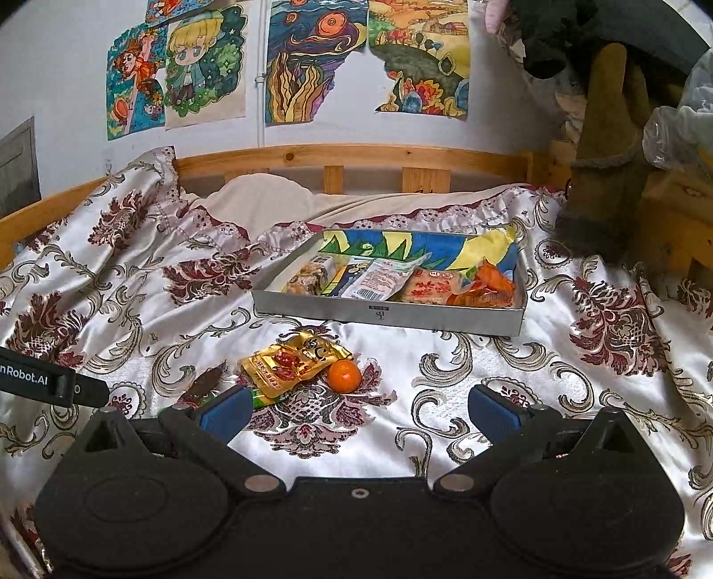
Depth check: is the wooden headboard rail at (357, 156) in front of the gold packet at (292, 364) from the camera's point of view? Nope.
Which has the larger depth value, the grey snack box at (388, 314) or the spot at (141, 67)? The spot at (141, 67).
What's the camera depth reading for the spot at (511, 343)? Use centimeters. 35.5cm.
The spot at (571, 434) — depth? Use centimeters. 7.3cm.
